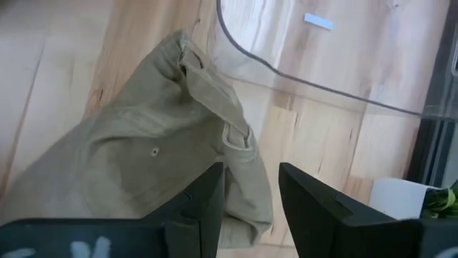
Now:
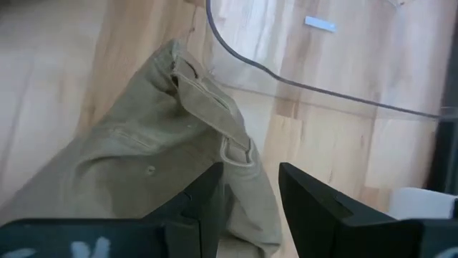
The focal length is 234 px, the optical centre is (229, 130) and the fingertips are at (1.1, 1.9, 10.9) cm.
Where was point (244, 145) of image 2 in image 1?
[243, 131]
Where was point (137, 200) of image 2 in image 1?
[143, 178]
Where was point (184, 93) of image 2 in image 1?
[192, 82]
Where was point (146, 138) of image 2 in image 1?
[153, 122]
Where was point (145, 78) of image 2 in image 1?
[153, 65]
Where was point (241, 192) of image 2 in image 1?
[239, 173]
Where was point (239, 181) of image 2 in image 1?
[238, 163]
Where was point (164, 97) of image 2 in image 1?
[170, 84]
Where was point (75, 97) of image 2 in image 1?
[84, 80]
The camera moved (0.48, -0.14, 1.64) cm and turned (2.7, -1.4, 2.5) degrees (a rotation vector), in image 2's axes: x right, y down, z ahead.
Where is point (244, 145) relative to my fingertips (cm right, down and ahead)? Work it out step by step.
Match in image 1: (243, 131)
Lens distortion: small
Corrected for the turn = (243, 131) rotated by (-2.7, 1.4, -2.5) degrees = (249, 141)
Parallax in x = 249 - 244 = 5 px, too small to triangulate
Estimated depth ~ 15.0 cm
Right of the camera = (x - centre x) * depth / focal length = (244 - 229) * 15.0 / 234 = 1.0 cm
Down from the camera = (y - centre y) * depth / focal length = (145 - 130) * 15.0 / 234 = 1.0 cm
Offset = (right, down, depth) - fingertips = (1.0, 1.0, 15.0) - (1.1, 1.9, 10.9) = (-0.1, -0.9, 4.1) cm
Between the fingers? no
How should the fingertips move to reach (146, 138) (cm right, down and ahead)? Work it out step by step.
Match in image 1: (153, 122)
Lens distortion: small
Corrected for the turn = (153, 122) rotated by (-2.7, 1.4, -2.5) degrees = (159, 136)
Parallax in x = 159 - 146 = 13 px
Pixels from centre = 159 - 229 = -70 px
Depth = (focal length * move right - pixels from centre * move ahead) / parallax = (234 * 0.48 - (-70) * 1.64) / 13 = (112.32 - (-114.8)) / 13 = 227.12 / 13 = 17.5 cm
Right of the camera = (x - centre x) * depth / focal length = (146 - 229) * 17.5 / 234 = -6.2 cm
Down from the camera = (y - centre y) * depth / focal length = (138 - 130) * 17.5 / 234 = 0.6 cm
Offset = (right, down, depth) - fingertips = (-6.2, 0.6, 17.5) - (1.1, 1.9, 10.9) = (-7.3, -1.3, 6.6) cm
Between the fingers? no
